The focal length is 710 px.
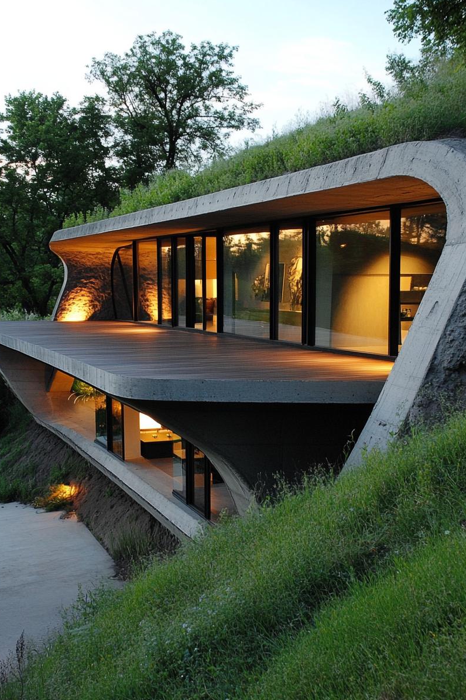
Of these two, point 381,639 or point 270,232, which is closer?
point 381,639

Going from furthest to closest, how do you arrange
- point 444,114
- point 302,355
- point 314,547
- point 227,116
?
point 227,116
point 302,355
point 444,114
point 314,547

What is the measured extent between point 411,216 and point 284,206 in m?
2.02

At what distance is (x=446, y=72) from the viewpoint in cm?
1251

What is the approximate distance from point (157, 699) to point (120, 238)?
1653cm

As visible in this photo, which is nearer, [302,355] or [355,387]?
[355,387]

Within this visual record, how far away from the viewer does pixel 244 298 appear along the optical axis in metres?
14.7

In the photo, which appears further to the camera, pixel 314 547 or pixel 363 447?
pixel 363 447

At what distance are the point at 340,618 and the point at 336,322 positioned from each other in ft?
26.0

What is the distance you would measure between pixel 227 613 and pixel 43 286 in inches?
1274

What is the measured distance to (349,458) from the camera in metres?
7.25

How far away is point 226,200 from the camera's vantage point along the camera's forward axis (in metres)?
11.7

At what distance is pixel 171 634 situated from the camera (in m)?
4.84

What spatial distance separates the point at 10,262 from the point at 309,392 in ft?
95.0

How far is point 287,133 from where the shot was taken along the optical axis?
44.0 ft

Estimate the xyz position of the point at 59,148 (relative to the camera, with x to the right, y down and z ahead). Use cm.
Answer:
(-832, -967, 3375)

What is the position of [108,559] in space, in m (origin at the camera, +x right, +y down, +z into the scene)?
(-2.53, 4.24, 14.35)

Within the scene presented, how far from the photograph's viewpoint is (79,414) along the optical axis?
19987 mm

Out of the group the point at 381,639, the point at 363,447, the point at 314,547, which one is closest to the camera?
the point at 381,639

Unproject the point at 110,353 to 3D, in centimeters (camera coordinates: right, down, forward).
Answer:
(-195, 6, 1124)

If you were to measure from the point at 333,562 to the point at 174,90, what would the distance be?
39381 mm

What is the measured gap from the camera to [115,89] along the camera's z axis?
134 ft

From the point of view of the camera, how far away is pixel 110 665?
5.00 metres
